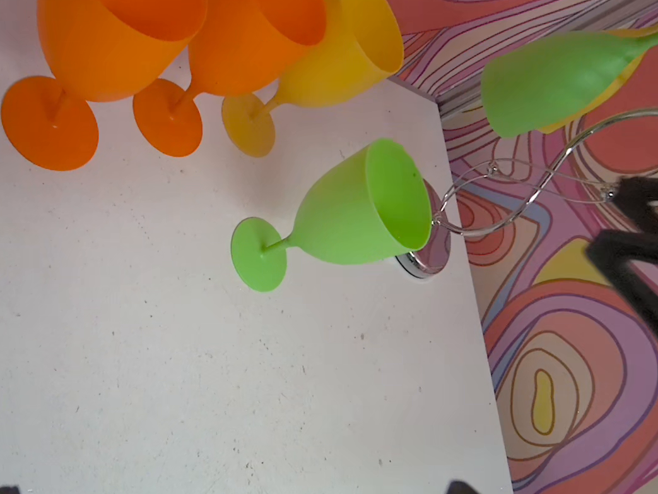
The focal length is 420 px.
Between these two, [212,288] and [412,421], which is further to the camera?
[412,421]

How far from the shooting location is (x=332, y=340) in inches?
19.69

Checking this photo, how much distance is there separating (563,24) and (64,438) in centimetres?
87.6

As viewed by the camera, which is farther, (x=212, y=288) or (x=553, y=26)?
(x=553, y=26)

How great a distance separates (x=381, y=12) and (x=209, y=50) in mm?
175

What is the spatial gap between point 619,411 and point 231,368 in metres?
0.600

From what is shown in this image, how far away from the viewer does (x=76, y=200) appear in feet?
1.011

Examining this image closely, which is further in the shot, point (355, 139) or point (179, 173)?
point (355, 139)

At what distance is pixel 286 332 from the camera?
0.448m

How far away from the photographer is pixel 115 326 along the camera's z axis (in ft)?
1.012

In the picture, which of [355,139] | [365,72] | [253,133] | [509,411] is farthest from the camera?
[509,411]

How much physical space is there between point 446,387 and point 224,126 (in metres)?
0.462

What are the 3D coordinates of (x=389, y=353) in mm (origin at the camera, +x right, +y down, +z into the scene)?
(71, 129, 574)

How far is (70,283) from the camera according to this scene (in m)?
0.289

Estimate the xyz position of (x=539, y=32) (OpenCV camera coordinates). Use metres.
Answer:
(0.319, -0.317, 0.801)

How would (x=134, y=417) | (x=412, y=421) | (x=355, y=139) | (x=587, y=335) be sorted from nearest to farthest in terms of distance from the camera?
(x=134, y=417)
(x=412, y=421)
(x=355, y=139)
(x=587, y=335)

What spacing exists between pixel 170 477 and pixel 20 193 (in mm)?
240

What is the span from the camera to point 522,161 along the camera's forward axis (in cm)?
83.8

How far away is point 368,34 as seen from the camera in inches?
16.28

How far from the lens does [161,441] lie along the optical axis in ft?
1.037

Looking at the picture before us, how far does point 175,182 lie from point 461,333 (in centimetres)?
51.5

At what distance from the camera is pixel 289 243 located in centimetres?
41.3

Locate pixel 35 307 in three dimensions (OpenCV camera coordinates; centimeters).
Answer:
(-21.3, 4.1, 26.6)
